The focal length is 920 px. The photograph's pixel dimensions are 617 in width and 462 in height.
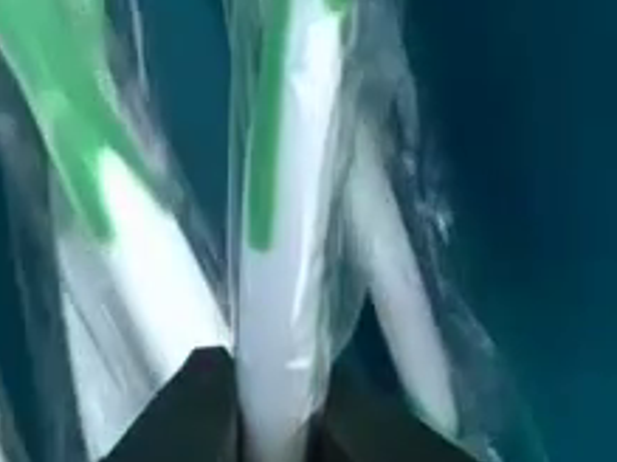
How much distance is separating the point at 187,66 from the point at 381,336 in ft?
0.17

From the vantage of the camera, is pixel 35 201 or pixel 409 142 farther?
pixel 409 142

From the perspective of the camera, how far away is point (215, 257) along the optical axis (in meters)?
0.14

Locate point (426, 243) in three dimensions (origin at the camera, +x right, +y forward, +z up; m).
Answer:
(0.018, 0.151, -0.002)

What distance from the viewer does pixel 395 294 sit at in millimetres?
147

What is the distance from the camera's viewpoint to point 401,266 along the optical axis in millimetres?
148

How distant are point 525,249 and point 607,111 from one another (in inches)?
0.99

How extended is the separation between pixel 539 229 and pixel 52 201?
0.243 feet

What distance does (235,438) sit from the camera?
0.08m

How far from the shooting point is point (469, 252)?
0.500ft

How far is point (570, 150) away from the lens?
0.458ft

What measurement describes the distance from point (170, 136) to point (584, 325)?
0.07m

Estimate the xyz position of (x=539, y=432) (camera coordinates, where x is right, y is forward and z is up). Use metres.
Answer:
(0.037, 0.155, -0.033)

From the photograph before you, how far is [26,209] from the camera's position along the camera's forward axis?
0.12 m

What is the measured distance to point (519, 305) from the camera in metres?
0.15

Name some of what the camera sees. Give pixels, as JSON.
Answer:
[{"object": "green toothbrush", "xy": [277, 254]}]
